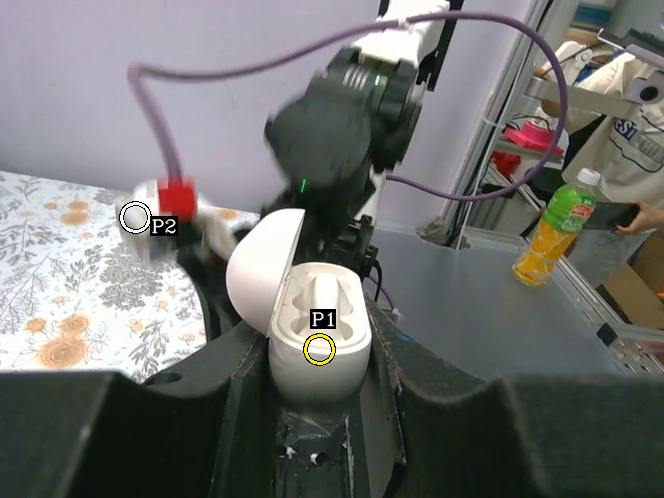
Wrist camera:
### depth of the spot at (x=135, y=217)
Roughly 8.5 in.

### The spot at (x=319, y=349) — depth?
Roughly 3.4 in.

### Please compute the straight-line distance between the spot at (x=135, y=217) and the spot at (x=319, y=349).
Roughly 6.6 in.

